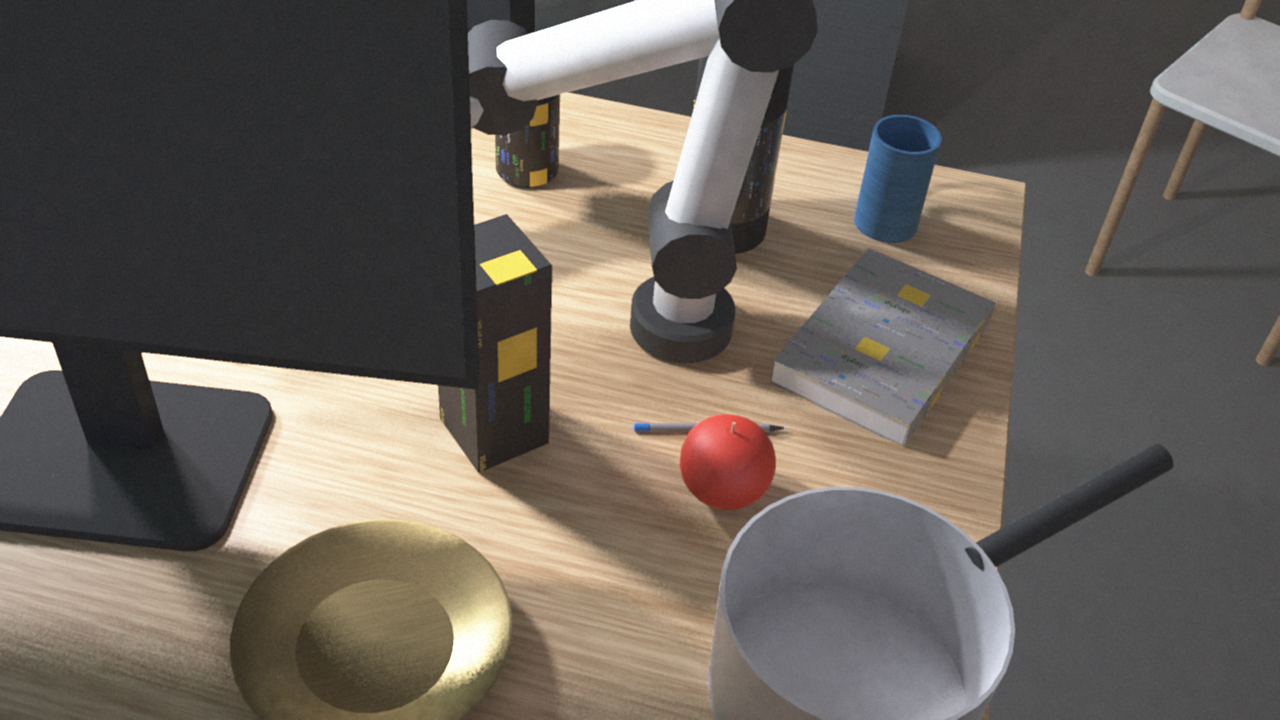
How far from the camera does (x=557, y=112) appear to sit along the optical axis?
4.359 ft

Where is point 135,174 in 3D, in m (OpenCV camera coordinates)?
(-0.334, -0.123, 0.861)

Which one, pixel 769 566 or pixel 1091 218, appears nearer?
pixel 769 566

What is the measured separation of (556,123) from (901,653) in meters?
0.648

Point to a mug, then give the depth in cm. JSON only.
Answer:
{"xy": [896, 178], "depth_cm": 129.1}

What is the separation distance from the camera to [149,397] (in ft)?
3.464

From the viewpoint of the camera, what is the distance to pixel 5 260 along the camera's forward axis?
92.6cm

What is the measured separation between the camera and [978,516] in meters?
1.092

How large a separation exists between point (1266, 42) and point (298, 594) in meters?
2.346

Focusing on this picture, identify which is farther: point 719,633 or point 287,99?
point 719,633

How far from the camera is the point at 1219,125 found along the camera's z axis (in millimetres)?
2395

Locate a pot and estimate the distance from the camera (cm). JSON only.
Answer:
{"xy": [878, 603], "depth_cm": 101.7}

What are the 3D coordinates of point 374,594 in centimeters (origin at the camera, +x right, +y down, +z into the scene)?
(-20.3, 17.9, 99.4)

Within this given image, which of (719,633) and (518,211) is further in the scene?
(518,211)

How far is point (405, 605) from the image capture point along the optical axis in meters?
0.989

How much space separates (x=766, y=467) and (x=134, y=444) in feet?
1.701

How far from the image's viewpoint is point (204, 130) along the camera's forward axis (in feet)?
2.724

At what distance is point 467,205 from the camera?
2.800 feet
